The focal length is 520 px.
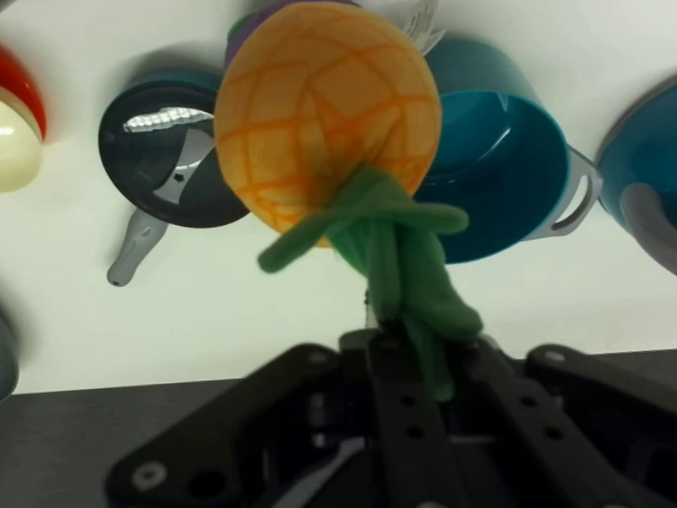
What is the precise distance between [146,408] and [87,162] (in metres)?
0.86

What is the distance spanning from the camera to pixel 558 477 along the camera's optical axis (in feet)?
0.26

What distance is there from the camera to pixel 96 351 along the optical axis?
517 millimetres

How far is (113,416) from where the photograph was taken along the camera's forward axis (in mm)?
1096

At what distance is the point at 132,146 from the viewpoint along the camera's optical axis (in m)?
0.32

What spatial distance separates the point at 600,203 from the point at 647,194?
6.9cm

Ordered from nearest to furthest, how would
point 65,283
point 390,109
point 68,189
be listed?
1. point 390,109
2. point 68,189
3. point 65,283

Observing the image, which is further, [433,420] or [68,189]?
[68,189]

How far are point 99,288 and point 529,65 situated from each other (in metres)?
0.39

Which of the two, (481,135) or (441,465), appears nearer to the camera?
(441,465)

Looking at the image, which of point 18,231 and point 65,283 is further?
point 65,283

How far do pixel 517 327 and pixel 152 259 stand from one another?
33.4 cm

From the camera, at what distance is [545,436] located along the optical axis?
0.299 ft

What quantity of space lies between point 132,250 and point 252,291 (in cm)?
11.1

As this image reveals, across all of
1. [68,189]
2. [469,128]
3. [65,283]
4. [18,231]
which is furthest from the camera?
[65,283]

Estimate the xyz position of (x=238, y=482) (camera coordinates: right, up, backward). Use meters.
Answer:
(-0.017, -0.039, -0.086)

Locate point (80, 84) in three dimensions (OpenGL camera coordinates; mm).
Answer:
(-167, 110, -325)

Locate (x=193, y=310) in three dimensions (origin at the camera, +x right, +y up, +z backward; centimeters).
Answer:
(-13.5, -5.2, -47.2)

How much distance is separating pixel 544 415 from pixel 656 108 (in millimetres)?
299

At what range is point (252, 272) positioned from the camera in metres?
0.44

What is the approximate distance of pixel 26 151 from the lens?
0.32 m

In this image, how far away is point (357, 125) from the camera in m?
0.15

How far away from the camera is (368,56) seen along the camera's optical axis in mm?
154
